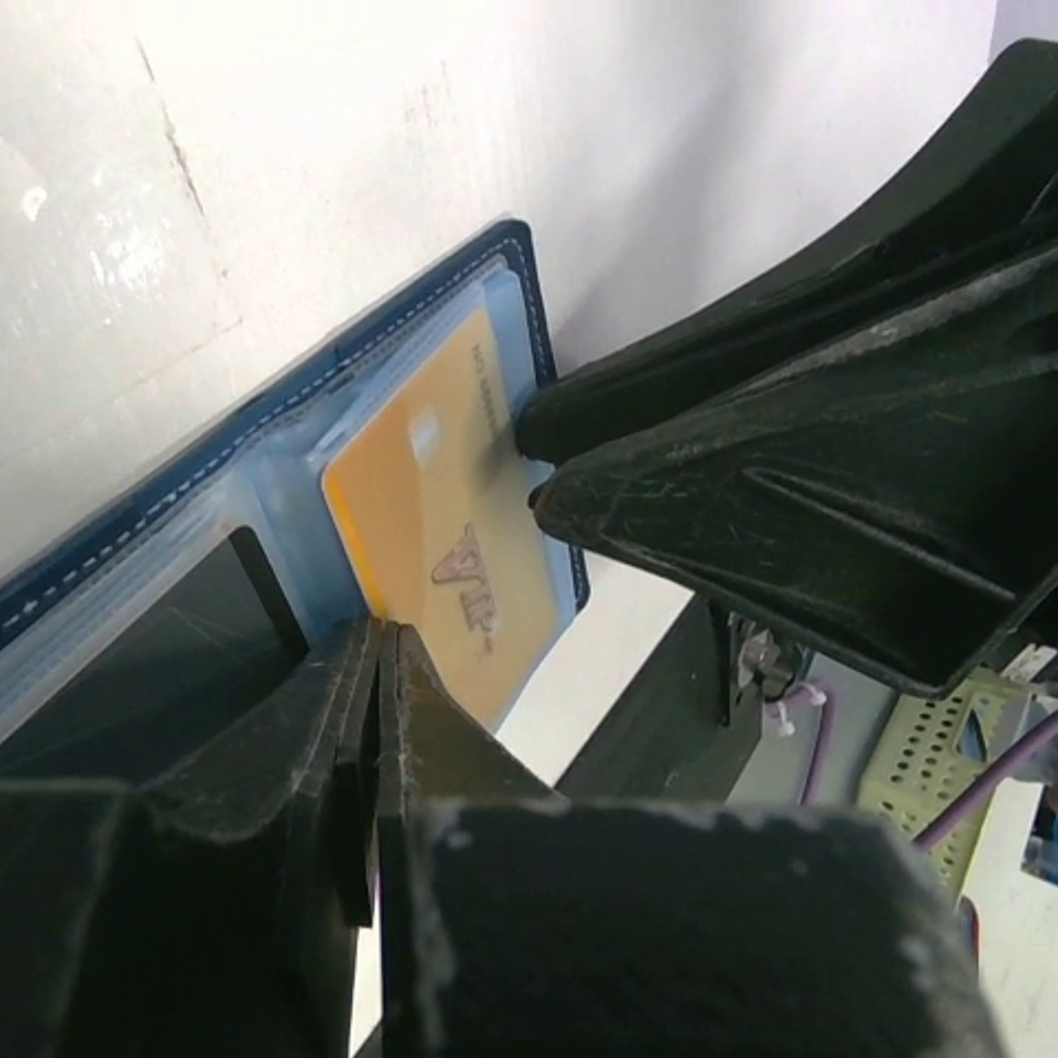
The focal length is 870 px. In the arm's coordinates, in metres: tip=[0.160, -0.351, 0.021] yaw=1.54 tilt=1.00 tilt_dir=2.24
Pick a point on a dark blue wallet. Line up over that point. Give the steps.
Dark blue wallet: pixel (23, 638)
Where the gripper would land: (335, 614)
Offset right in the picture ≈ -0.055 m
Offset up in the picture ≈ 0.014 m, ignoring height (the point only appears below the landing spot because of the viewpoint)
Picture right, in the arm's axes = (cos(yaw), sin(yaw)) = (cos(1.54), sin(1.54)) = (0.031, 1.000)
Picture up, in the arm's axes = (-sin(yaw), cos(yaw)) = (-1.000, 0.031)
Move = offset right · picture right + offset up · picture up = -0.055 · (0.031, 1.000) + 0.014 · (-1.000, 0.031) = (-0.016, -0.055) m
Goal = tip + move = (0.160, -0.351) + (-0.016, -0.055) = (0.144, -0.406) m
Distance to move = √((-0.016)² + (-0.055)²) = 0.057 m
Already lined up (within 0.02 m)? 0.057 ≥ 0.02, so no
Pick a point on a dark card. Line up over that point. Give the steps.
Dark card: pixel (166, 662)
Where the gripper would land: (335, 614)
Offset right in the picture ≈ -0.035 m
Offset up in the picture ≈ 0.004 m
Picture right, in the arm's axes = (cos(yaw), sin(yaw)) = (cos(1.54), sin(1.54)) = (0.031, 1.000)
Picture up, in the arm's axes = (-sin(yaw), cos(yaw)) = (-1.000, 0.031)
Move = offset right · picture right + offset up · picture up = -0.035 · (0.031, 1.000) + 0.004 · (-1.000, 0.031) = (-0.005, -0.035) m
Goal = tip + move = (0.160, -0.351) + (-0.005, -0.035) = (0.155, -0.386) m
Distance to move = √((-0.005)² + (-0.035)²) = 0.035 m
Already lined up (within 0.02 m)? 0.035 ≥ 0.02, so no
